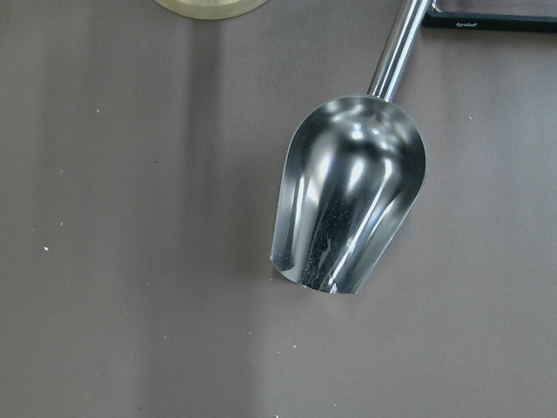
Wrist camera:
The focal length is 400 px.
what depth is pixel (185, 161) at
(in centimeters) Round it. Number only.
32
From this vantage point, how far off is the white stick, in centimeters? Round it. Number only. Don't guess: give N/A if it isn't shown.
N/A
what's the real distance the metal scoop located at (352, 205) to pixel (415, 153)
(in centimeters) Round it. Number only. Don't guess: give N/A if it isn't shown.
6
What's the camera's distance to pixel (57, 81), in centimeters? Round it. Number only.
33
